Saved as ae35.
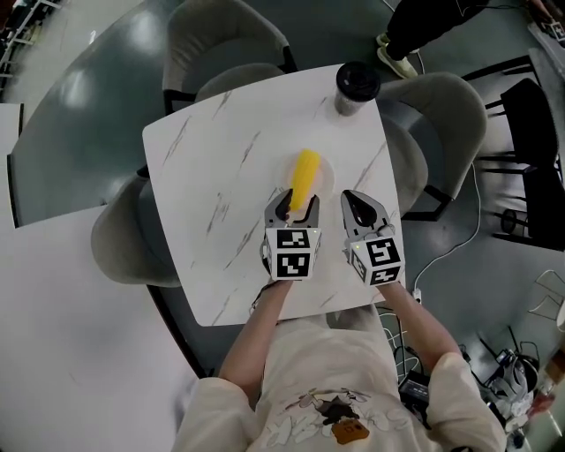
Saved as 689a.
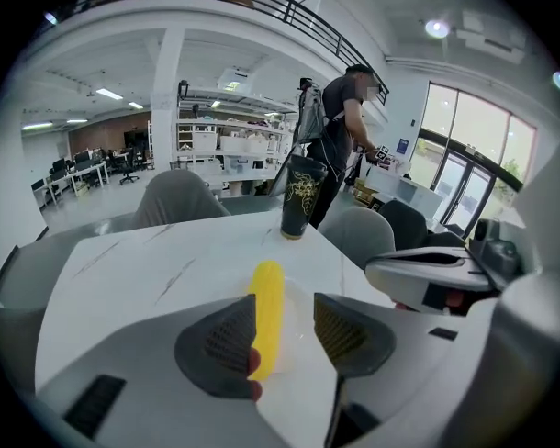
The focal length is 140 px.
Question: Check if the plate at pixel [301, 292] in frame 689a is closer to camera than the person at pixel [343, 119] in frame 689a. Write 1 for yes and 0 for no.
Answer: 1

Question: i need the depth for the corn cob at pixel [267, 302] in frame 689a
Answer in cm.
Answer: About 15.2 centimetres

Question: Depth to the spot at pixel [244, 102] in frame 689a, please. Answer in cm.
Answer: About 181.4 centimetres

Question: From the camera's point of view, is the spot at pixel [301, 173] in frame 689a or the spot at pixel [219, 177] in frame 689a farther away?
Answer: The spot at pixel [219, 177] in frame 689a

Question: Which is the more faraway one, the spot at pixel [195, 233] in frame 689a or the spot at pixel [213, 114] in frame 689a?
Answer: The spot at pixel [213, 114] in frame 689a

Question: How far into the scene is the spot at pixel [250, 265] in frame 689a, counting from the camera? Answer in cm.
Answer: About 26.2 centimetres

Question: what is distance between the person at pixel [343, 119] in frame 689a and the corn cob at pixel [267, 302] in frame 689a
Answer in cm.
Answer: About 96.8 centimetres

